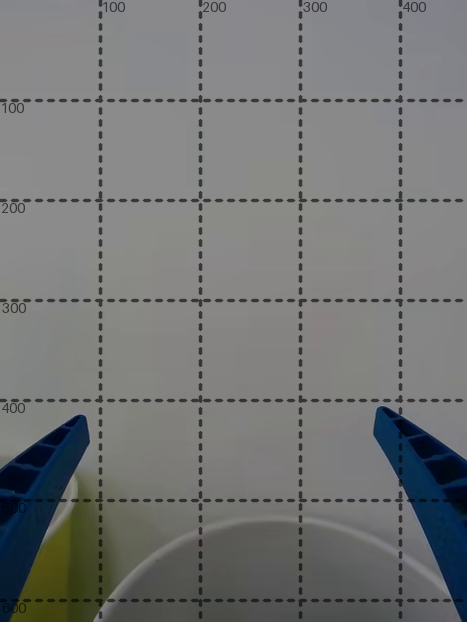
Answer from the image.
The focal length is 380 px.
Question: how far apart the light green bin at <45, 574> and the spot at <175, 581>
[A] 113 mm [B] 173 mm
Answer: [A] 113 mm

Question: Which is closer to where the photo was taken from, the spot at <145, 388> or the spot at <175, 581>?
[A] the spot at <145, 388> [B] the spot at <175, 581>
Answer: [B] the spot at <175, 581>

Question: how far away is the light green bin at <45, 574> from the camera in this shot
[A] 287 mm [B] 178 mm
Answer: [A] 287 mm

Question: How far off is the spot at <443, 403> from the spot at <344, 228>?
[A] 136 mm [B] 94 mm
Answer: [A] 136 mm

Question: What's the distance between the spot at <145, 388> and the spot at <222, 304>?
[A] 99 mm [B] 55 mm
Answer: [A] 99 mm

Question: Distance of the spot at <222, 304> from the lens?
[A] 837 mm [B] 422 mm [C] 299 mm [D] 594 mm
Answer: [C] 299 mm

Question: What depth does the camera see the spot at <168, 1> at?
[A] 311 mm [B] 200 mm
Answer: [A] 311 mm

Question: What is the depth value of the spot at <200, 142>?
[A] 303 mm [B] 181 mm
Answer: [A] 303 mm

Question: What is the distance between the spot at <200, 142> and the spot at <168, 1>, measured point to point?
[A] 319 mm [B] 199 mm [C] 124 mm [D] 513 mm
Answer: [C] 124 mm

